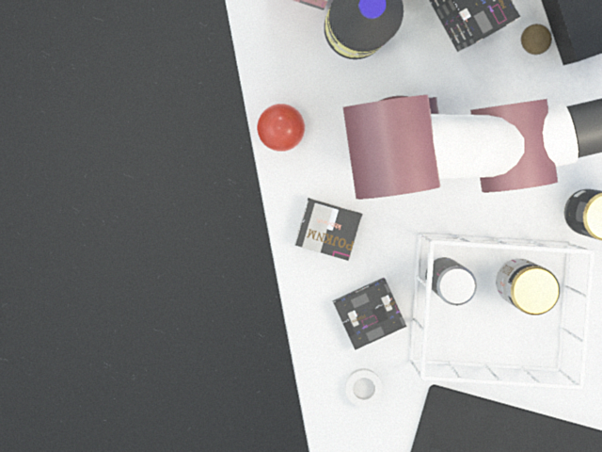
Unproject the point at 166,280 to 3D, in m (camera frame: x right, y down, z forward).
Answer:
(-0.280, 0.112, 2.661)

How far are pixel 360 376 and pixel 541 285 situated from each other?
11.38 inches

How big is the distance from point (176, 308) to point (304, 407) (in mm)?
887

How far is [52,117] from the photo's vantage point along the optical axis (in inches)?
103.70

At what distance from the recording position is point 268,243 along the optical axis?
266.1 cm

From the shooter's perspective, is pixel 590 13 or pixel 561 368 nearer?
pixel 590 13

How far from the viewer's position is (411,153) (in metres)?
1.394

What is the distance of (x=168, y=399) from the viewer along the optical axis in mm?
2678

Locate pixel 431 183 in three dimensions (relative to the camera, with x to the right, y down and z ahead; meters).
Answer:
(0.143, -0.047, 1.409)

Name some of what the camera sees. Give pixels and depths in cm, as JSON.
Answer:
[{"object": "ball", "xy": [280, 127], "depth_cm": 173.0}, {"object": "can", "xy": [528, 286], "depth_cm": 169.6}]

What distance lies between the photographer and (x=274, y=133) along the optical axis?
1.733 metres

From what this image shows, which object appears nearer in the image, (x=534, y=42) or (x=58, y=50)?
(x=534, y=42)

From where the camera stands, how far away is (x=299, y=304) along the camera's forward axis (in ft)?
5.950

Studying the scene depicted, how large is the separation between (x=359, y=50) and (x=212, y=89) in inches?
41.55

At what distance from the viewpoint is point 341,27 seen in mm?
1548

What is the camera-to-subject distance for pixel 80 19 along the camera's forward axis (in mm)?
2622

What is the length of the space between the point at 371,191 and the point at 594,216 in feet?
1.390

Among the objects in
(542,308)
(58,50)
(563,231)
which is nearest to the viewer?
(542,308)
